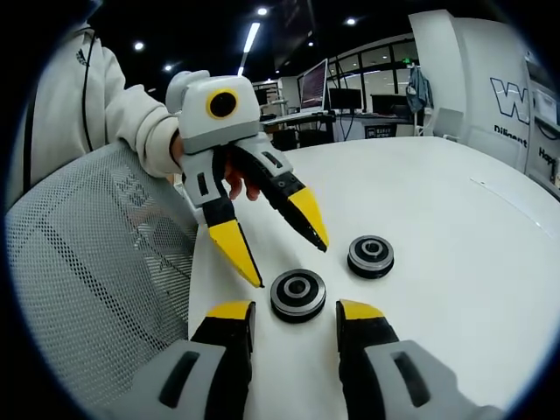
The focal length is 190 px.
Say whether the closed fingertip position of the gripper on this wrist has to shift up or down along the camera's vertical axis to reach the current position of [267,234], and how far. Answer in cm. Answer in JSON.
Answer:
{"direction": "up", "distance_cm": 3.8}

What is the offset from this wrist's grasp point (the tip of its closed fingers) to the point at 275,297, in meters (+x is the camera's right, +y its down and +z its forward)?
(-0.013, -0.002, -0.001)

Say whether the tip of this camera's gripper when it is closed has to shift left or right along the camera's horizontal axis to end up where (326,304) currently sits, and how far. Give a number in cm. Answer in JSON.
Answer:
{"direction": "right", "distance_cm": 2.6}

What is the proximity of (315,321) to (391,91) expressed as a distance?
404.0 centimetres

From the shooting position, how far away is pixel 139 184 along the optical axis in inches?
7.73

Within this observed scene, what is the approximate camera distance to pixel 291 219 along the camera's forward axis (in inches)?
5.83

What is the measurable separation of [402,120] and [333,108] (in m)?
1.00

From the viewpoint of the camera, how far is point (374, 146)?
53.2cm

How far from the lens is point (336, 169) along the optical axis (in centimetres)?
38.1

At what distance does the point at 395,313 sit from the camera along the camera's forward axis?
109 mm

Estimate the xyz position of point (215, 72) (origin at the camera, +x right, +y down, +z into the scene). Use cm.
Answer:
(-192.2, -377.5, 353.9)

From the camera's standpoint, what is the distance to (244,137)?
0.16 metres

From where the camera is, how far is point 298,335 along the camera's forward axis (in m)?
0.11

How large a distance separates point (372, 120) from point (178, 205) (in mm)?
2146

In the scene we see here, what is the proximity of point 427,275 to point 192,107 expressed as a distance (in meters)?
0.25

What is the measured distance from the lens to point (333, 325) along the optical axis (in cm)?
11.5

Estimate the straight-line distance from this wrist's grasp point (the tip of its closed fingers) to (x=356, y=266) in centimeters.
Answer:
5.9

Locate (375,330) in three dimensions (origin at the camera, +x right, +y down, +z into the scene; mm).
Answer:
(38, 50, 62)

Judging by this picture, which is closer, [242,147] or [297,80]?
[242,147]

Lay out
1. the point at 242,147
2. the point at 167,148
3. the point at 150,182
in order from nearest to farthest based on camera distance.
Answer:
the point at 242,147 < the point at 167,148 < the point at 150,182

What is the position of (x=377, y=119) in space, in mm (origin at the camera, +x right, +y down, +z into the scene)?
(1017, -1089, 1737)

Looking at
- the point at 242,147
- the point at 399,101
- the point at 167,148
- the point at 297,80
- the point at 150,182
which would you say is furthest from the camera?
the point at 297,80

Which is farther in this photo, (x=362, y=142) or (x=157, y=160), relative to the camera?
(x=362, y=142)

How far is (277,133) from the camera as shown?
3.55 meters

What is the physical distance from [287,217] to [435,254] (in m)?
0.16

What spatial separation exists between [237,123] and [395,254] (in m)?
0.20

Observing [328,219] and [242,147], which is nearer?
[242,147]
